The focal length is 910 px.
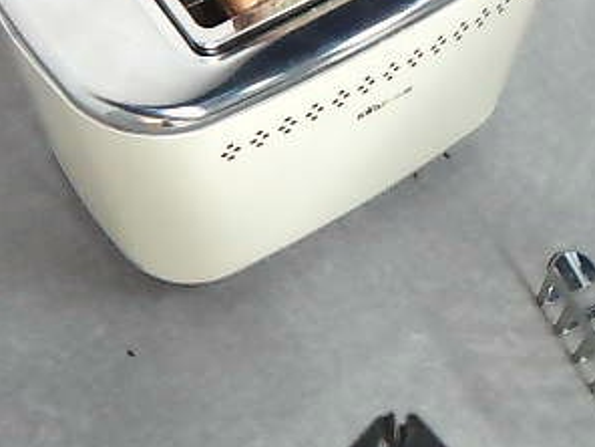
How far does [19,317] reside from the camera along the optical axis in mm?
502

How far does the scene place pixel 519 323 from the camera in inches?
19.92

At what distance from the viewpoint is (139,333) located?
0.499 metres

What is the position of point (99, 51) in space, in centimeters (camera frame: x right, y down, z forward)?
(-7.3, -6.4, 35.6)

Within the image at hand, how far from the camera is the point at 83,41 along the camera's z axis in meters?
0.358

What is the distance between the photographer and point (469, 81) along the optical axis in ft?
1.535

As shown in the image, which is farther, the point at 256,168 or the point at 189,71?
the point at 256,168

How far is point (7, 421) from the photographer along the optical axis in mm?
477

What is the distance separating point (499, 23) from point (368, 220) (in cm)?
14.6

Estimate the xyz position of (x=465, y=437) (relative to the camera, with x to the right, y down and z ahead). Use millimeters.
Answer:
(89, 115, 477)

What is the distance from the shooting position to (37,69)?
365 mm

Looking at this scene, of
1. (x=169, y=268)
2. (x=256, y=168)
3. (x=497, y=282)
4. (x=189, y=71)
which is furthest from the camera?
(x=497, y=282)

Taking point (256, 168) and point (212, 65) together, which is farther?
point (256, 168)

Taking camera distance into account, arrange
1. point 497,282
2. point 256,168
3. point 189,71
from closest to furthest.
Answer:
point 189,71 < point 256,168 < point 497,282

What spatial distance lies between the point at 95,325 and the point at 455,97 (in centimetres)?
22.6

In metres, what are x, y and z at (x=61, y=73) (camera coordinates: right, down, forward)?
(-0.087, -0.055, 0.354)

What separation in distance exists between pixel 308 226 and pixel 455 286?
0.092m

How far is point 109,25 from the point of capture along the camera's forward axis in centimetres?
36.1

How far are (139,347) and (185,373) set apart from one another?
0.029 metres

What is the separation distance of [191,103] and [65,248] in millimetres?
200

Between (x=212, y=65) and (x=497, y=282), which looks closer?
(x=212, y=65)

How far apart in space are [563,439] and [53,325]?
280mm

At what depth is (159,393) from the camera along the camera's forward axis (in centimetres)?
48.5
